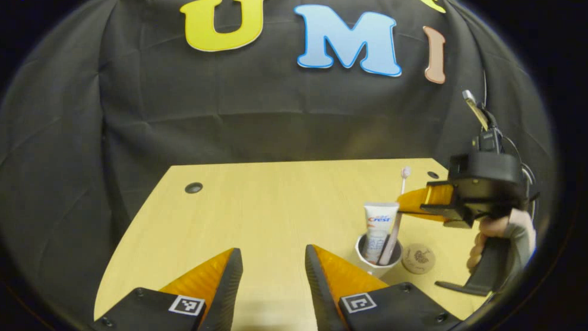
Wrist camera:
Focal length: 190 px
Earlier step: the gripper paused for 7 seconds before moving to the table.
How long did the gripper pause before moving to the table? It paused for 7 seconds.
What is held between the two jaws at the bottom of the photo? Nothing; those jaws are open and empty.
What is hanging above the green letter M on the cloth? The letter M is blue, not green.
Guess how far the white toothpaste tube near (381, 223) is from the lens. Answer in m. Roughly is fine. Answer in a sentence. The depth at the white toothpaste tube near (381, 223) is 0.24 meters.
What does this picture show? A gripper faces a pale wooden table with a cup of toiletries on it, while a hand works a second gripper at the right, in front of a dark cloth hung with colourful letters.
